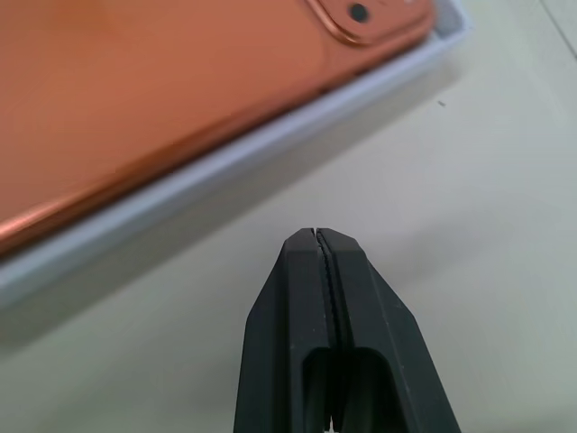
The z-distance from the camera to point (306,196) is 0.115 m.
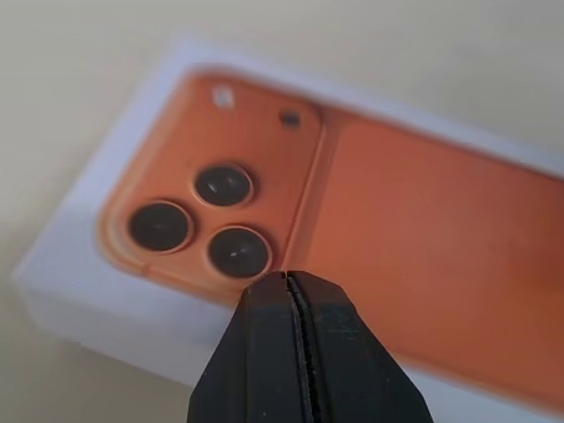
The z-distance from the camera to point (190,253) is 0.107 m.
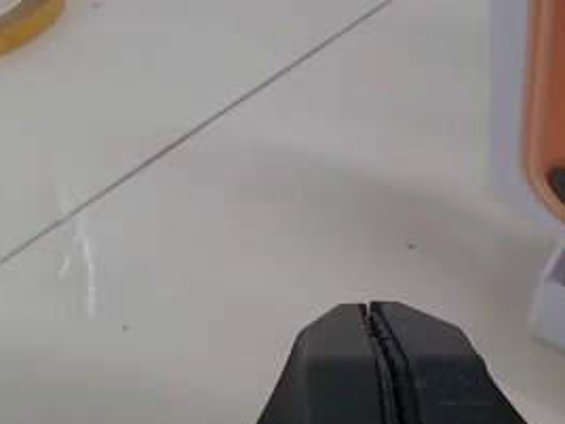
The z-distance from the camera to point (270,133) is 0.295 m.
